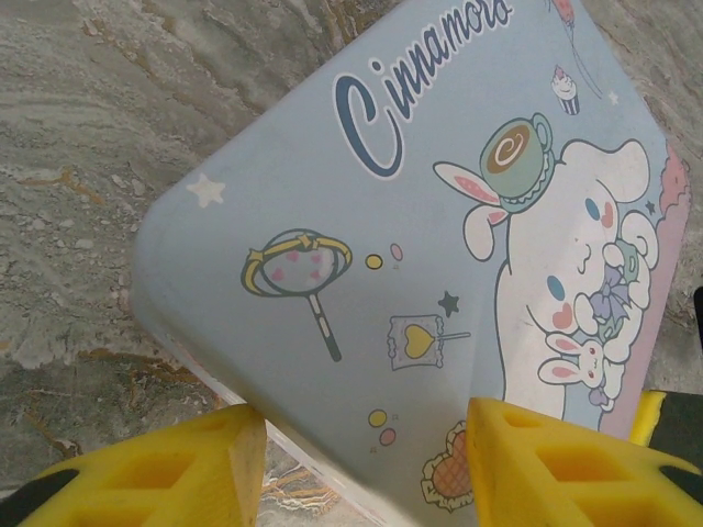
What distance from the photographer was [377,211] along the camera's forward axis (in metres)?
0.093

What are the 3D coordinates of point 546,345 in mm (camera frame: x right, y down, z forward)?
(50, 21, 112)

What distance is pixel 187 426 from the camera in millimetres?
78

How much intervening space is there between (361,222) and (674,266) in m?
0.125

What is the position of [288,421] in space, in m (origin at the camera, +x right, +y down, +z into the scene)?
(-0.013, 0.029, 0.079)

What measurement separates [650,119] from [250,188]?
0.509ft

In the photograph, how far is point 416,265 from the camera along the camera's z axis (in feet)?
0.315

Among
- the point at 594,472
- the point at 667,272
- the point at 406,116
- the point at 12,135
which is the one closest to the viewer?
the point at 594,472

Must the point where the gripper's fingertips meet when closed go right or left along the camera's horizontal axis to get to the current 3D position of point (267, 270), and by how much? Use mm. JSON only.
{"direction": "left", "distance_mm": 18}

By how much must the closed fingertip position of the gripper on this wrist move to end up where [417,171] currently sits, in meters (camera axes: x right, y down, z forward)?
(0.013, -0.057, 0.008)

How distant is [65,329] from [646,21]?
473 millimetres

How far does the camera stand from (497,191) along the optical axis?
0.370ft

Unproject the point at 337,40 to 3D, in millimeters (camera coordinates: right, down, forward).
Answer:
(-9, -100, 192)

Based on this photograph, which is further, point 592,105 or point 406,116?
point 592,105

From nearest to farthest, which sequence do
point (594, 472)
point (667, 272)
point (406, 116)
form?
point (594, 472) → point (406, 116) → point (667, 272)

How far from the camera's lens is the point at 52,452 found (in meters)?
0.115

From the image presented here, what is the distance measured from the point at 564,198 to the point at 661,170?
6.0 centimetres

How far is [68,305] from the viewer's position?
0.403ft

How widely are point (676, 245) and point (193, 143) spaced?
0.572 ft

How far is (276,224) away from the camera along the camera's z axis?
8.2cm

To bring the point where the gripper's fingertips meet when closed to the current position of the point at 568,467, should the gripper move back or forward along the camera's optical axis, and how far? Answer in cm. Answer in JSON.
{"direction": "back", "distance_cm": 2.2}

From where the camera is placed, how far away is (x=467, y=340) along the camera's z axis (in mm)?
99

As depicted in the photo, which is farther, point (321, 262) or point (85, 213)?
point (85, 213)

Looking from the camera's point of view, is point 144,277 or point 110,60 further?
point 110,60

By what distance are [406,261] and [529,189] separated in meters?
0.049

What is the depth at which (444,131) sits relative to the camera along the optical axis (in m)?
0.107

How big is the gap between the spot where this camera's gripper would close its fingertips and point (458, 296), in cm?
3.6
